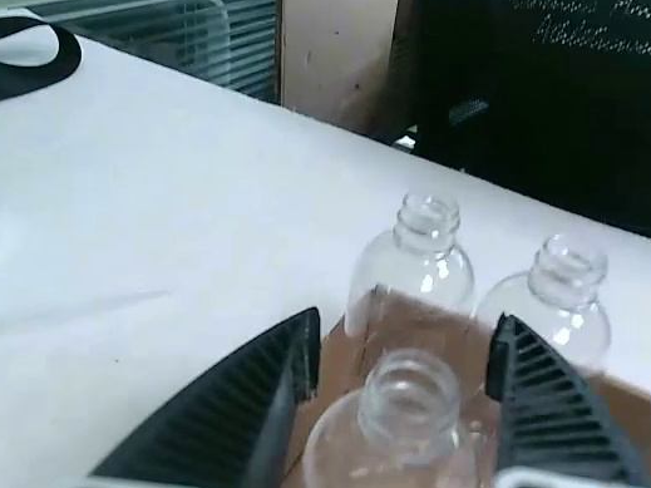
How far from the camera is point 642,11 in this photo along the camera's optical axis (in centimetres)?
42.1

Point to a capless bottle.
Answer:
(393,437)

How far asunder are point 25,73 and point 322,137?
10.01 inches

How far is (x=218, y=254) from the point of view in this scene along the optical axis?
13.47 inches

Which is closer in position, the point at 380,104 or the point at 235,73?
the point at 235,73

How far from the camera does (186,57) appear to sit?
1010mm

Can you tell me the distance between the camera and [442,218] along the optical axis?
0.181m

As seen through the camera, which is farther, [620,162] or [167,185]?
[620,162]

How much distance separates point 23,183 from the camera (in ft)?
1.250

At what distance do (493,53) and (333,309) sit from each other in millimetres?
351

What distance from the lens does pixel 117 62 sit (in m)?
0.567

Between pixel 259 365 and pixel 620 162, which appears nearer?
pixel 259 365

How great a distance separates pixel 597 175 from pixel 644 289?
0.233 m

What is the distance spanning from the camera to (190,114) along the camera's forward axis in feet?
1.611

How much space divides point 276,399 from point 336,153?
14.62 inches

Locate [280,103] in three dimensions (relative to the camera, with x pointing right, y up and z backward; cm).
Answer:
(-8.8, 27.6, -111.4)

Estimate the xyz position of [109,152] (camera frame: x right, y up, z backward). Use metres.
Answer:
(-0.157, 0.067, -0.424)

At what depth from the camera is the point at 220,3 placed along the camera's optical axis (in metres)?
1.019
